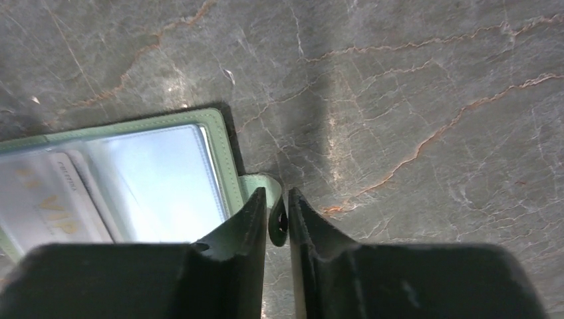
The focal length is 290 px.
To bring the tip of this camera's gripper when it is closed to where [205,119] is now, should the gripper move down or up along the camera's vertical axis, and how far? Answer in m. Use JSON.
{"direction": "up", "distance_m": 0.037}

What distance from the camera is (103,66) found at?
0.468 feet

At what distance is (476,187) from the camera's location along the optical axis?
163 millimetres

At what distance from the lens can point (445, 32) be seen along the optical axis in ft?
0.433

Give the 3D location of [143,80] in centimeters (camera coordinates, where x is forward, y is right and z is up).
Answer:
(14.5, -6.9, 4.1)

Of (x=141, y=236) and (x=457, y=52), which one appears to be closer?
(x=457, y=52)

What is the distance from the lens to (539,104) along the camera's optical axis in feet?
0.470

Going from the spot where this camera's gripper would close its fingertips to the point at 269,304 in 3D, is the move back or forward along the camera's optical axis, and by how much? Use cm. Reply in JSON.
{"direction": "forward", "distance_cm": 5.7}

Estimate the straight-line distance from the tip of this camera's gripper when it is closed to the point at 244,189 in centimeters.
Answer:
2.4

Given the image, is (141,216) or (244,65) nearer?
(244,65)

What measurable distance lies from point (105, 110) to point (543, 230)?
262mm

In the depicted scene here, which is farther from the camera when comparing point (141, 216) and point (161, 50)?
point (141, 216)

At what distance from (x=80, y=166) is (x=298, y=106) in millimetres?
122

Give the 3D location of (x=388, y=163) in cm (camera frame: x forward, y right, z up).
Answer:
(15.8, 5.9, -0.1)

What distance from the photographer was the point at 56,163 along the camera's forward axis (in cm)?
15.2

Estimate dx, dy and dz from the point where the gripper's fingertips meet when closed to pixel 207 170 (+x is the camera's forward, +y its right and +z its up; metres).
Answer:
(0.003, -0.037, 0.011)

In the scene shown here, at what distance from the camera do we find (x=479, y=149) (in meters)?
0.154

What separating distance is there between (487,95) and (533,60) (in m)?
0.023

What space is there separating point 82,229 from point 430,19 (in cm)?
21.7

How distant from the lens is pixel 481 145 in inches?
6.02

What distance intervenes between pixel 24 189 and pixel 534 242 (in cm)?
30.2

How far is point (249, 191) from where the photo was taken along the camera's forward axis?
0.544 feet

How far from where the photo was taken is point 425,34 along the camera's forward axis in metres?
0.132

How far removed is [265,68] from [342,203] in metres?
0.088

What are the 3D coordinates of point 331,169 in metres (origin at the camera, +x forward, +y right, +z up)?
(0.161, 0.029, -0.005)
